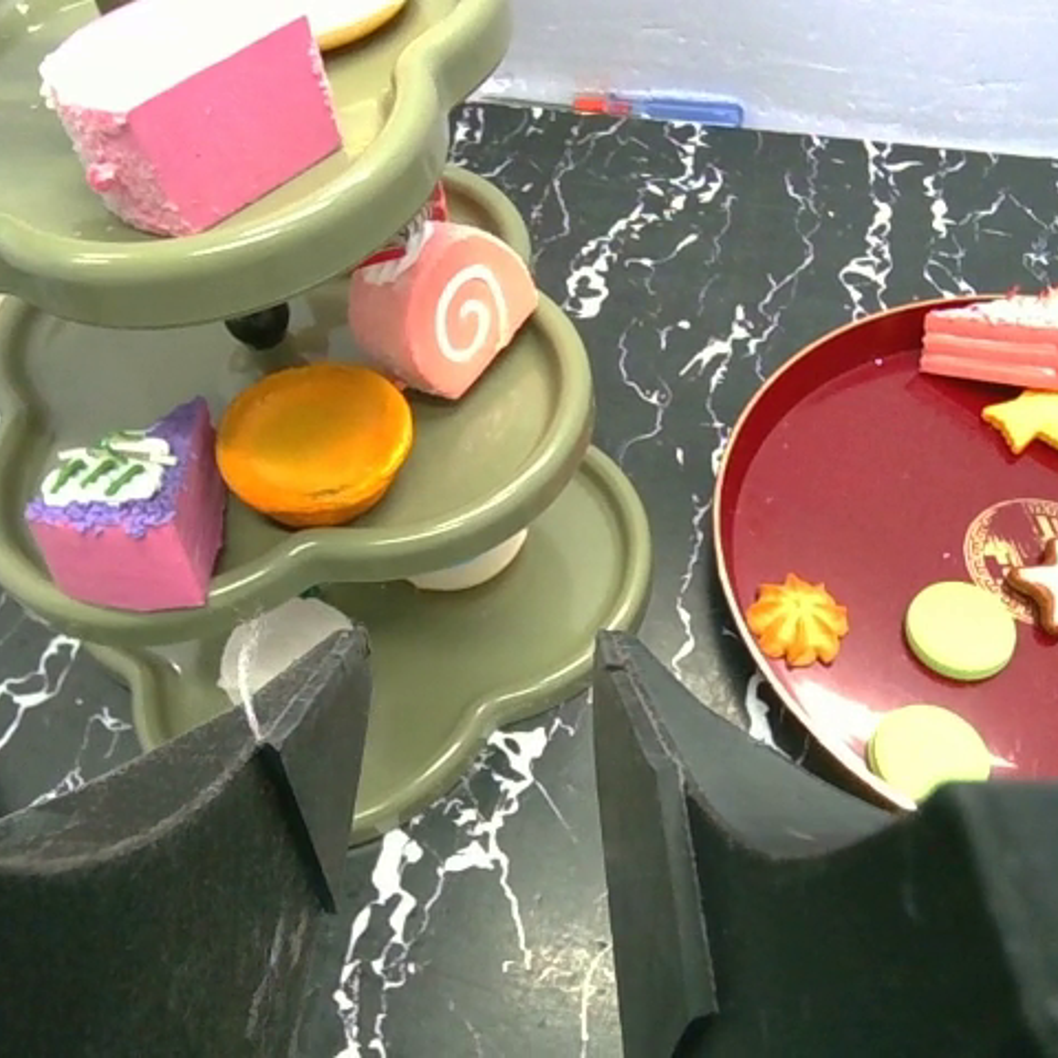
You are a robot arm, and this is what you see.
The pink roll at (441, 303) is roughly six centimetres across.
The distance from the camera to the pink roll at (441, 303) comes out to thirty-one centimetres.
